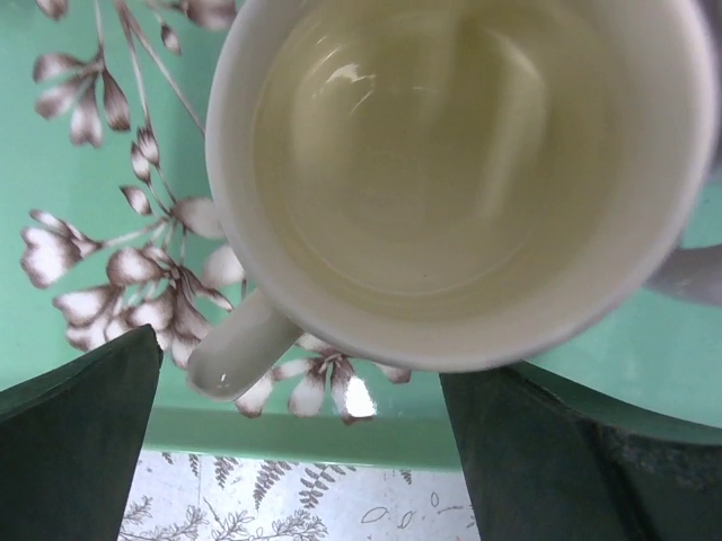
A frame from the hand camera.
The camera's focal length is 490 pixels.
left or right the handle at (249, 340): left
